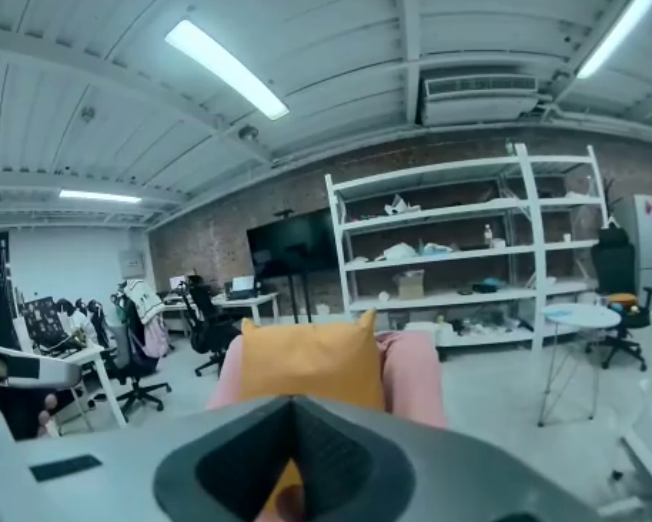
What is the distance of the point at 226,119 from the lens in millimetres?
2139

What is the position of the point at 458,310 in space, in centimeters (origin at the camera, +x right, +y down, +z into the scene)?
(161.5, 55.1, 240.7)

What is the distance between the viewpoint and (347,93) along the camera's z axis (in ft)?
7.103

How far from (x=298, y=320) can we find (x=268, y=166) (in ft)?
7.684

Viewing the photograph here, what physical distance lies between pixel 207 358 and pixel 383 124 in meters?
4.043

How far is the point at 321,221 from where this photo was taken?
2.515 m

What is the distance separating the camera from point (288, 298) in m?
3.112

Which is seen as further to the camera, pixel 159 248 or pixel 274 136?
pixel 159 248

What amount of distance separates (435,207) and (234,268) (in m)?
3.091

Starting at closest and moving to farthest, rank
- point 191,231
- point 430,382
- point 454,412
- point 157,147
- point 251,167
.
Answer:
point 430,382, point 454,412, point 157,147, point 251,167, point 191,231

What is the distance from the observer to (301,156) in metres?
2.953

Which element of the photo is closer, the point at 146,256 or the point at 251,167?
the point at 251,167

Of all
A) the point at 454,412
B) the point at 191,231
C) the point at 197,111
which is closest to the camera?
the point at 454,412

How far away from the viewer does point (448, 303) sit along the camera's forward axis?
6.449 feet

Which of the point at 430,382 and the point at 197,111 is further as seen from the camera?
the point at 197,111

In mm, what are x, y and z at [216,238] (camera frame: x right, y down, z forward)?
(-1928, -430, 3532)

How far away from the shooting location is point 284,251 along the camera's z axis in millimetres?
2682

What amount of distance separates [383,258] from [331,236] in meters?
0.636

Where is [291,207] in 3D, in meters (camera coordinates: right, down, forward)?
(-0.484, -0.783, 3.096)

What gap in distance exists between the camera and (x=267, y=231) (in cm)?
272.7

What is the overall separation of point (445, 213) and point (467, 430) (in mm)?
1760

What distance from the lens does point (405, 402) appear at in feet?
1.467

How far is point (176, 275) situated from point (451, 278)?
4.876 meters
